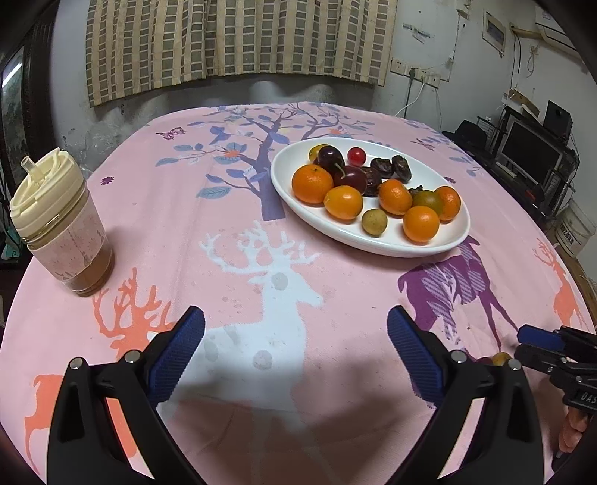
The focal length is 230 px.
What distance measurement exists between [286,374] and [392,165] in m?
0.304

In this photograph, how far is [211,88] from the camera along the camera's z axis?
2.680ft

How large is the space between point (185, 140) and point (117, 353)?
392 millimetres

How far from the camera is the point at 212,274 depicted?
7.21 inches

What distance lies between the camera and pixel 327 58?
0.765m

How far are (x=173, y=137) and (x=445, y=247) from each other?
1.626 feet

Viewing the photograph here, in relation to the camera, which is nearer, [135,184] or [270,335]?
[270,335]

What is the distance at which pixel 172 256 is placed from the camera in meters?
0.190

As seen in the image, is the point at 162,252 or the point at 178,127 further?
the point at 178,127

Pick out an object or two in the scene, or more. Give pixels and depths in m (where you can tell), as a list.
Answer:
- straw (33, 169)
- white oval plate (373, 239)
- red cherry tomato (355, 156): 0.318 m
- monitor (530, 149)
- small yellow-brown longan (374, 221): 0.207 m

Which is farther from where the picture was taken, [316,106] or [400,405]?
[316,106]

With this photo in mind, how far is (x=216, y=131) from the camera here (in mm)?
401

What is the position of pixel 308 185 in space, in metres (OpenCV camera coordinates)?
(0.013, -0.061, 0.229)

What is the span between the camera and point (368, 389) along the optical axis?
12.7 cm

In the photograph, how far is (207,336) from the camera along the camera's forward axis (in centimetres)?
14.6

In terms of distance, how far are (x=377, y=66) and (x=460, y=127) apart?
62.0cm

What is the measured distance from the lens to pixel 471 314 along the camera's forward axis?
169 mm

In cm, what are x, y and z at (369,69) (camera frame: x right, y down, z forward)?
(32.9, -78.0, 76.1)
